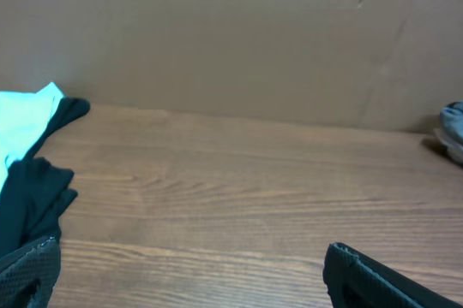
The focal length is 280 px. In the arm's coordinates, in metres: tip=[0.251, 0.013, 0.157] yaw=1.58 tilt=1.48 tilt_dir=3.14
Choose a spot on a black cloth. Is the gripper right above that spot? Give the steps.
Black cloth: at (35, 198)
Going straight down, the gripper lands: below the picture
Gap right in the picture ~ -0.164 m
Gap up in the picture ~ 0.179 m
Picture right, in the arm's axes = (cos(yaw), sin(yaw)) = (cos(1.58), sin(1.58)) = (-0.009, 1.000)
Picture up, in the arm's axes = (-sin(yaw), cos(yaw)) = (-1.000, -0.009)
Move = gap right * picture right + gap up * picture up = -0.164 * (-0.009, 1.000) + 0.179 * (-1.000, -0.009) = (-0.178, -0.166) m
Target = tip + move = (0.251, 0.013) + (-0.178, -0.166) = (0.073, -0.153) m
Length of the move = sqrt((-0.178)**2 + (-0.166)**2) = 0.243 m
Lined up (within 0.02 m)? 0.243 >= 0.02, so no
